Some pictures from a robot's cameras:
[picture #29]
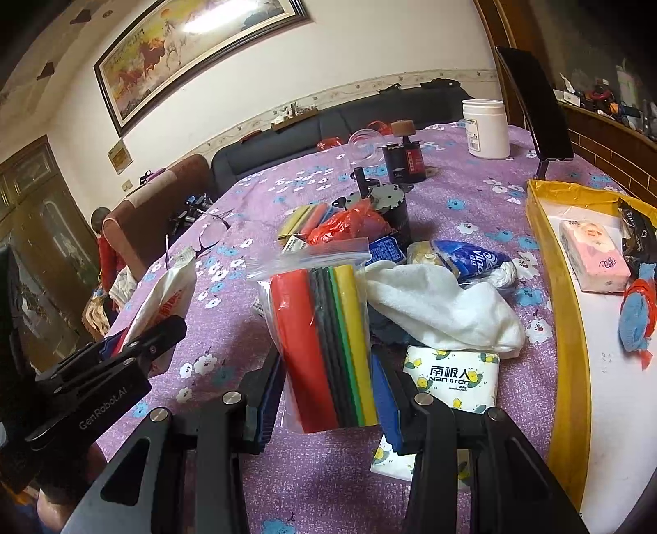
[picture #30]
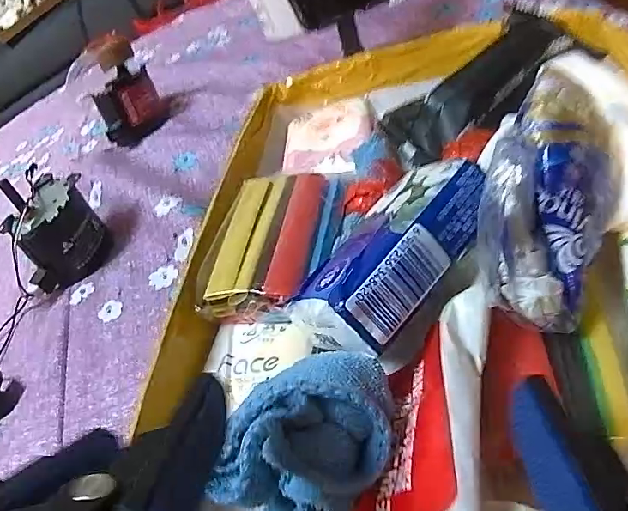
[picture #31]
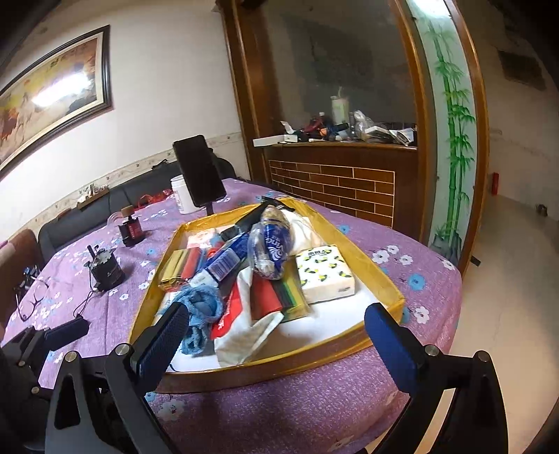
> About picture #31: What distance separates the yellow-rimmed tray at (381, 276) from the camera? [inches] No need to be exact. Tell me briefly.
Approximately 7in.
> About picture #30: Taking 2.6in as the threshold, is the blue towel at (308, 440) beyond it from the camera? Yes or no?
yes
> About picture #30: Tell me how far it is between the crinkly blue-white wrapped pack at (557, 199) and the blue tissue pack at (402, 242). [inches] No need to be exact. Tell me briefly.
Roughly 2in.
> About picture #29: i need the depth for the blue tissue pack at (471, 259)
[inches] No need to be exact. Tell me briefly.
Depth: 6in.
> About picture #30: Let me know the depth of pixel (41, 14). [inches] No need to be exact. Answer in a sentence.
Its depth is about 54in.
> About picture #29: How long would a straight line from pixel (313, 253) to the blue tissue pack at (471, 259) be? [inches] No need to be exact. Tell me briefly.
Looks like 4in.
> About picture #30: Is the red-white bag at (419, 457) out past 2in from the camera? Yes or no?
yes
